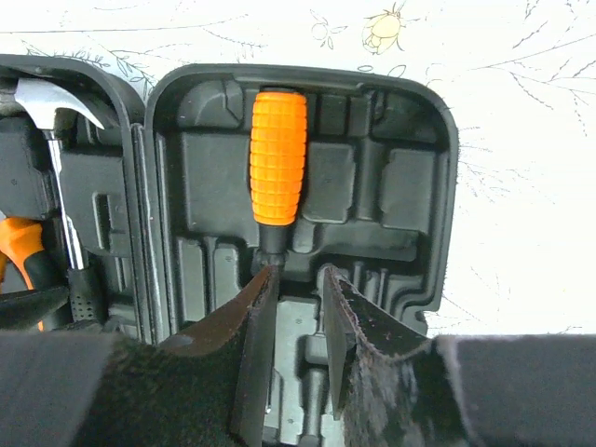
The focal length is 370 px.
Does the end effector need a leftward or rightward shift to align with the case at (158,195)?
Left
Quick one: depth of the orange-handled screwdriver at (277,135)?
6.4 inches
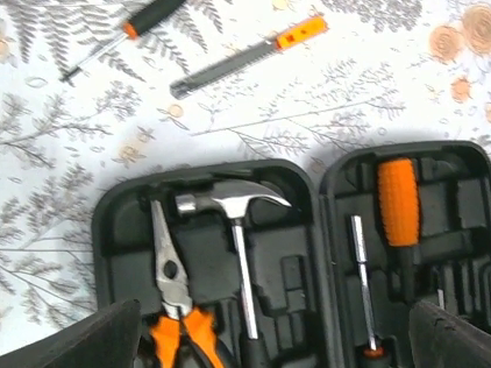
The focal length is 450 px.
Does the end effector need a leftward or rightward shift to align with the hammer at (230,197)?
Left
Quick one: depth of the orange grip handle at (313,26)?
12.6 inches
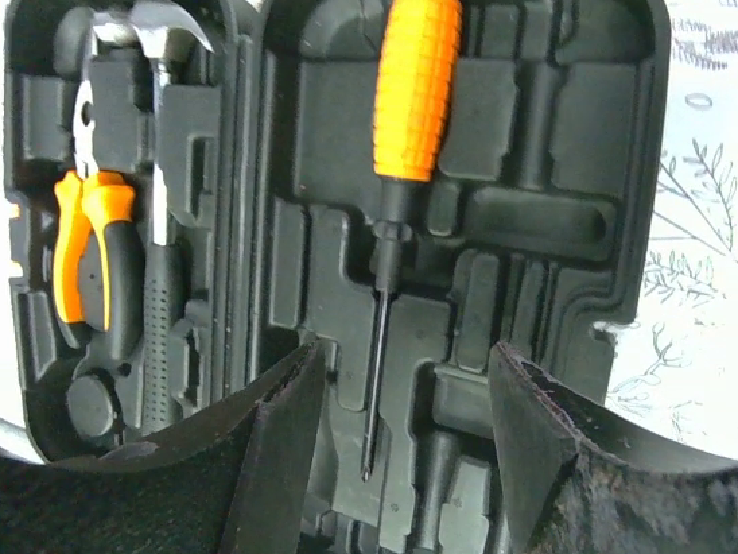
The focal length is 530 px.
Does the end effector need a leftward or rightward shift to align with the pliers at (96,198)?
Left
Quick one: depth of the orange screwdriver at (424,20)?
6.7 inches
